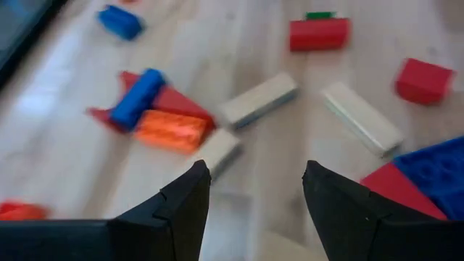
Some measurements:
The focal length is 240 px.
- What's the distance from the claw tips to the small red block at (x=387, y=182), in centimetres?
- around 10.7 cm
- Estimate depth: the orange studded brick at (x=171, y=130). Report lengths in centimetres.
- around 21.9 cm
- What's the left-right separation from the fingertips to the orange studded brick at (x=171, y=130), in centimetres?
- 6.9 cm left
